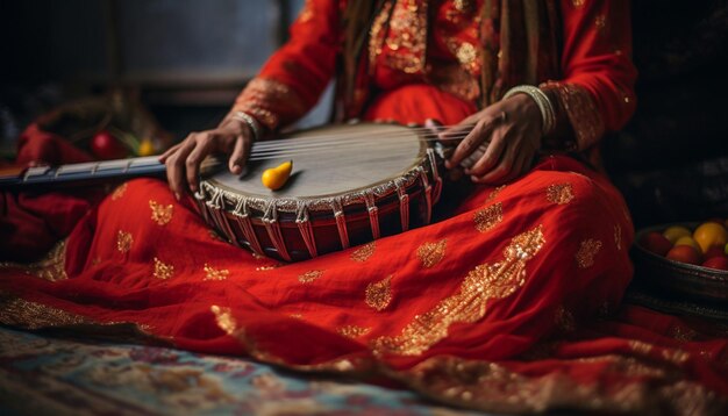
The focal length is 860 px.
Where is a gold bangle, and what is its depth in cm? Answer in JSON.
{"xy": [540, 104], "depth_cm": 106.0}
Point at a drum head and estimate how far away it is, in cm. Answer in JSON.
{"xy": [330, 160], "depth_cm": 105.1}
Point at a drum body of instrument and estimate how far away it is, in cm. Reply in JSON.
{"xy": [326, 191], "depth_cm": 98.5}
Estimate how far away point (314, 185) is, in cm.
100.0
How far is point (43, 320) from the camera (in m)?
0.98
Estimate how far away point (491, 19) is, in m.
1.14
